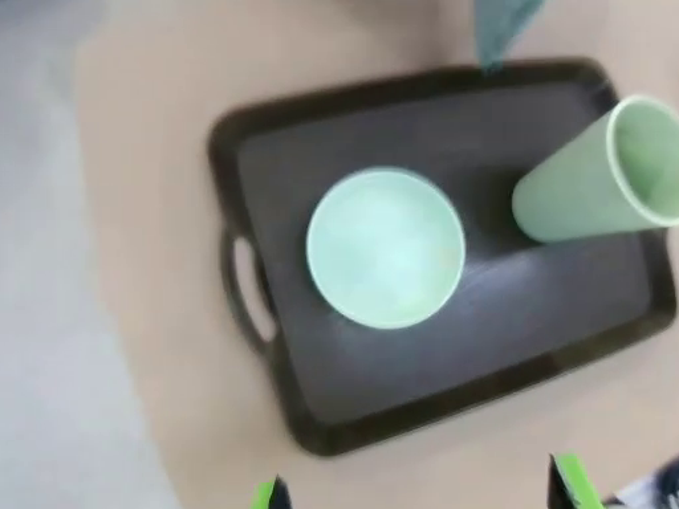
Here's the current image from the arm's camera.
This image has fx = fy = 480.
Prompt: To bring the cup to the middle of the view, should the image content be dragged right or left?
Response: Left

Prompt: Is it false that the cup sits right of the photo's centre?
Response: No

